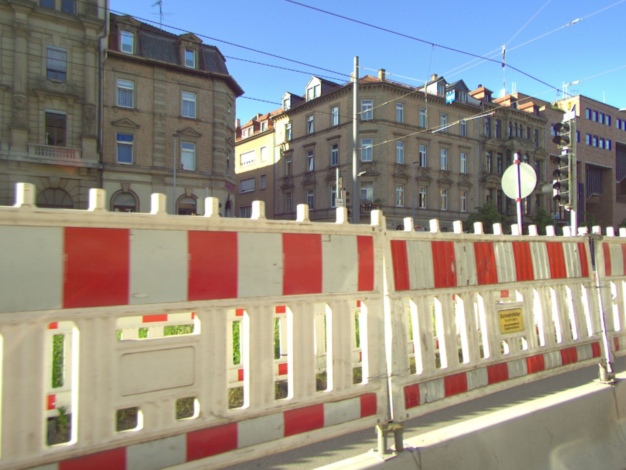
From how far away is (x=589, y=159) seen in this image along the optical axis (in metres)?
58.7

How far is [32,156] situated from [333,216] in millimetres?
24589

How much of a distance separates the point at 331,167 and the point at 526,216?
79.4ft

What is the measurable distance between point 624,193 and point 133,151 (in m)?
72.4

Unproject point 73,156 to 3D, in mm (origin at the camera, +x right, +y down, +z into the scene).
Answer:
(-14077, -4450, 23707)

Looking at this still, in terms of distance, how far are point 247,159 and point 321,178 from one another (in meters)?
14.1

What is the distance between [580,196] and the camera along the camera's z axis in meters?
59.9

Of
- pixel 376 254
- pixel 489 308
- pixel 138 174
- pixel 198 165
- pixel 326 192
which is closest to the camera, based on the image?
pixel 489 308

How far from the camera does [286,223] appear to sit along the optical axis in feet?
147

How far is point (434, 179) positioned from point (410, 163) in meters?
3.65

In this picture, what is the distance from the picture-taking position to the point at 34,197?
2341 cm

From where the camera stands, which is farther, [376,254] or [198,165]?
[376,254]

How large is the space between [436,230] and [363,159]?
34.2 feet

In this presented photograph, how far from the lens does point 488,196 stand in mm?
40253

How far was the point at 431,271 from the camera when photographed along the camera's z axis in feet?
7.64

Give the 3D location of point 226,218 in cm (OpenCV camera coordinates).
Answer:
(-663, -120, 3124)

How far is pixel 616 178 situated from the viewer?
233ft

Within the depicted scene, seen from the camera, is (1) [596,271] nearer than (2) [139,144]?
Yes

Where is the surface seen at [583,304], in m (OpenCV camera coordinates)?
(2.01, 0.49, 3.21)

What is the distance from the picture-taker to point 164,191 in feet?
89.1

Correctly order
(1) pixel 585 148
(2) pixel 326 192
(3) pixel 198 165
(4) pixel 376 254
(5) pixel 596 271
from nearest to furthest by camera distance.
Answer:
(5) pixel 596 271 → (3) pixel 198 165 → (4) pixel 376 254 → (2) pixel 326 192 → (1) pixel 585 148

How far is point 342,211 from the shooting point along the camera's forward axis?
16.6 m

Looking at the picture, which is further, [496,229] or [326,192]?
[496,229]
